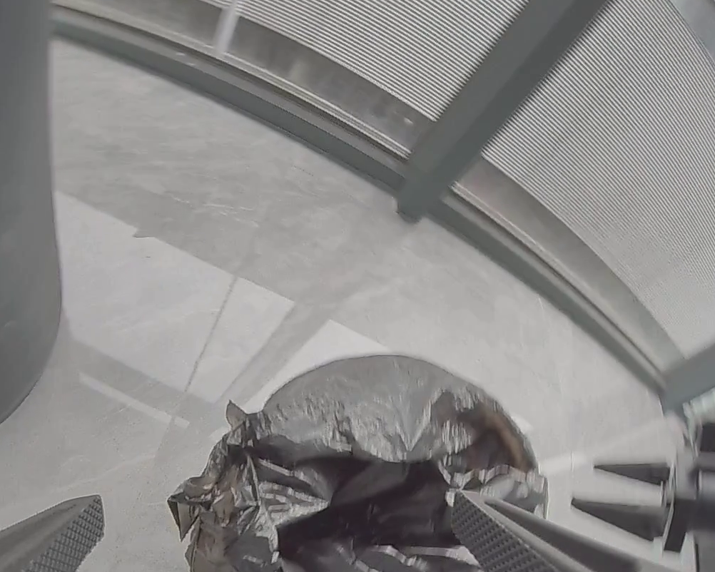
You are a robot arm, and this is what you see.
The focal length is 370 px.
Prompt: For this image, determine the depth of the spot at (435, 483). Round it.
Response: It's roughly 23 cm from the lens.

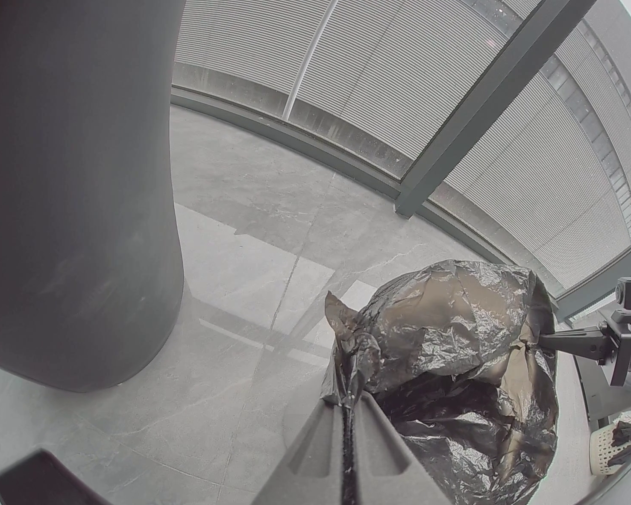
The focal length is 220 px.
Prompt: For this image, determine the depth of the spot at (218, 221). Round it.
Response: It's roughly 49 cm from the lens.

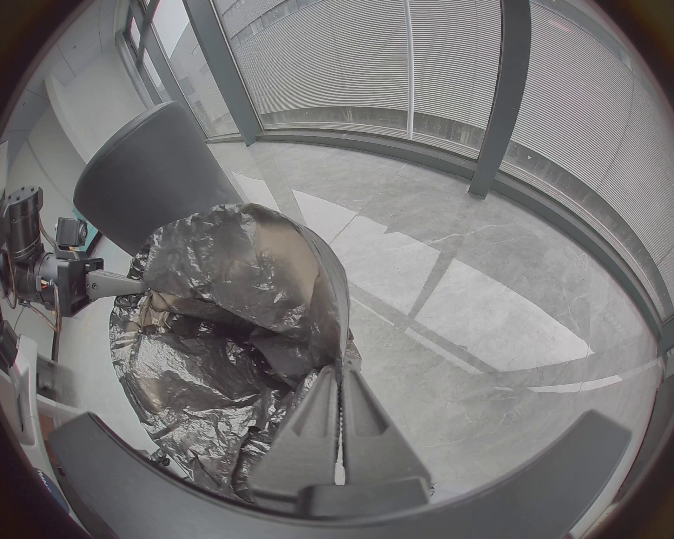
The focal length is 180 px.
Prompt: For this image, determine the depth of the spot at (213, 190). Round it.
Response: It's roughly 33 cm from the lens.

